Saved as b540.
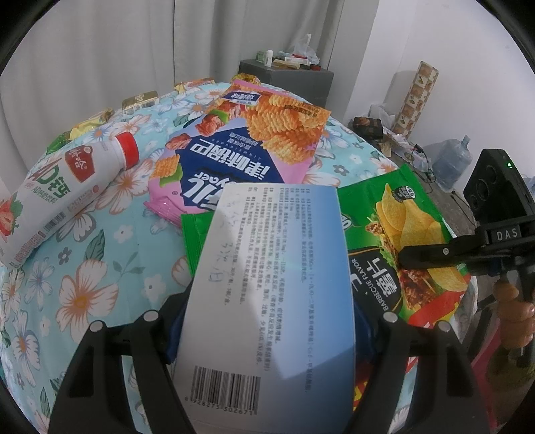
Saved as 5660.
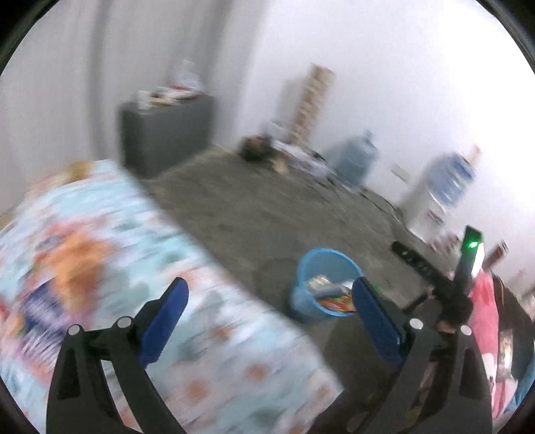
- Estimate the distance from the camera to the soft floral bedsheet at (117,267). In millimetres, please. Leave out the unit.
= 202
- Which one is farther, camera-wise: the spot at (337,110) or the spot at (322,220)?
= spot at (337,110)
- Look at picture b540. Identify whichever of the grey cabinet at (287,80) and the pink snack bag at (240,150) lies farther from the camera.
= grey cabinet
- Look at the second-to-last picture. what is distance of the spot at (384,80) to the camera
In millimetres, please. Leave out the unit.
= 1188
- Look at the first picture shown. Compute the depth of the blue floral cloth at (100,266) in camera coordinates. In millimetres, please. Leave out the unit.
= 115
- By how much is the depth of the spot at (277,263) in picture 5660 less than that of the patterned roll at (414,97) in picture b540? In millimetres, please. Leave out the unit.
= 176
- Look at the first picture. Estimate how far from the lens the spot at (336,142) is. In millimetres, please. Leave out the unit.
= 248
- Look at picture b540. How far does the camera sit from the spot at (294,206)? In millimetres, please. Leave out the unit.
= 110
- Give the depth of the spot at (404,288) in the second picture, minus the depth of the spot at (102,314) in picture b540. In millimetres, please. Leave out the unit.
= 845
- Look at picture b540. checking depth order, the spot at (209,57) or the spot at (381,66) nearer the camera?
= spot at (209,57)
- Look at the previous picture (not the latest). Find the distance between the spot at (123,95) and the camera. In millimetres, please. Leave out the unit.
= 637
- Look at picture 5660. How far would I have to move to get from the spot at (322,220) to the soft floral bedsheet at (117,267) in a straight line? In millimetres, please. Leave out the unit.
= 1078
